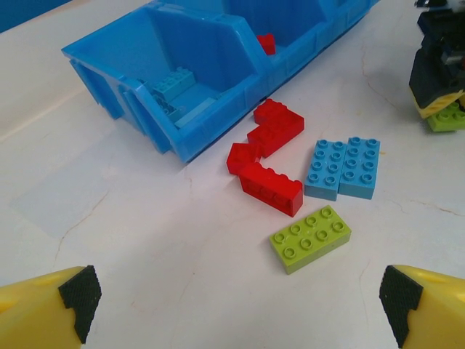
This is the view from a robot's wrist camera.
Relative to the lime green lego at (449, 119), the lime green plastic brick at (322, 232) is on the left in the image.
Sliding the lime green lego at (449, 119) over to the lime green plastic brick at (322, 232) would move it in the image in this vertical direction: down.
